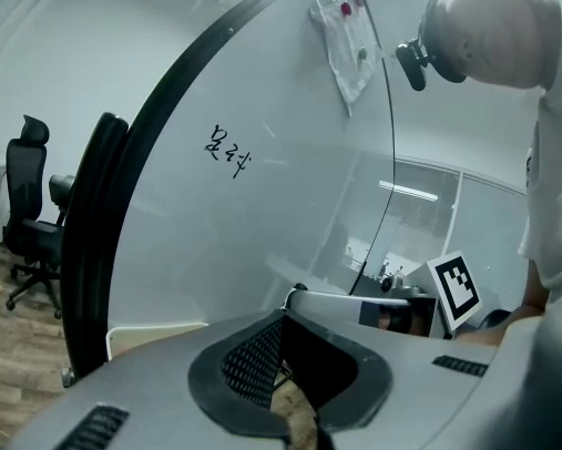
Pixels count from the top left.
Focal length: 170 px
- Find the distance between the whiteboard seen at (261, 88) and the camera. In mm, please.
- 138 mm
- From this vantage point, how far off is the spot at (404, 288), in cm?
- 14.5 cm
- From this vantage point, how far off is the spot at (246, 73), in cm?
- 12.2 cm
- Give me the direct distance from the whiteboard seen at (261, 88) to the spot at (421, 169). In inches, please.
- 81.6 in
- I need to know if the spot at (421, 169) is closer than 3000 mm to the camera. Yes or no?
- yes
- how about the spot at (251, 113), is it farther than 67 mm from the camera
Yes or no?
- yes
